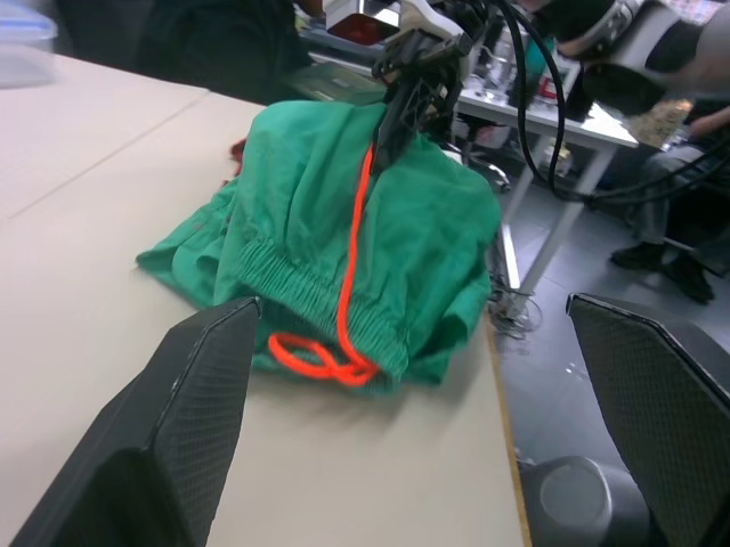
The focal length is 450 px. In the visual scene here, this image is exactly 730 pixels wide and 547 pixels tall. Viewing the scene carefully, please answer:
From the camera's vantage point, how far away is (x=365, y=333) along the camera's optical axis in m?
0.245

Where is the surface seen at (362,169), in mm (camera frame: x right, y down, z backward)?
(-2, -67, -292)

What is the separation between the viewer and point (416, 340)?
26.3 cm

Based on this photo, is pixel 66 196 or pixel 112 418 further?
pixel 66 196

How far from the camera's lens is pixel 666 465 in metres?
0.068

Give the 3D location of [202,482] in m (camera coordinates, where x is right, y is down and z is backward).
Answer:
(-0.024, 0.031, -0.066)

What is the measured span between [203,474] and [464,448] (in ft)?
0.644

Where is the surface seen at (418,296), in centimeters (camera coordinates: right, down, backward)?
(3.2, 1.5, -27.3)

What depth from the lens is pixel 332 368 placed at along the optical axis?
238mm

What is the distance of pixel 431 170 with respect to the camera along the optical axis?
319mm

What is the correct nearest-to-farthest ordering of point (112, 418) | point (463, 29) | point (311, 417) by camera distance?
point (112, 418)
point (311, 417)
point (463, 29)

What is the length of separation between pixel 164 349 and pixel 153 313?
212 millimetres

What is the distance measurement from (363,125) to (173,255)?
0.157 m

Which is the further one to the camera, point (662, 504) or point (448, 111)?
point (448, 111)

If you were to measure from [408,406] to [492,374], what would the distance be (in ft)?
0.218

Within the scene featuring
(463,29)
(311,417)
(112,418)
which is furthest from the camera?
(463,29)

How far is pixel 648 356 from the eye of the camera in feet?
0.245

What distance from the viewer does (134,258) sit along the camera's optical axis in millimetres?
301

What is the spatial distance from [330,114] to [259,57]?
0.666 meters

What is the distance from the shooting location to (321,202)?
0.273 m

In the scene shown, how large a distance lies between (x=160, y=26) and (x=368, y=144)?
0.766 metres

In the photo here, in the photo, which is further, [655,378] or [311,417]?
[311,417]

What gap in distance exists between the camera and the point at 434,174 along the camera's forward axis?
315mm
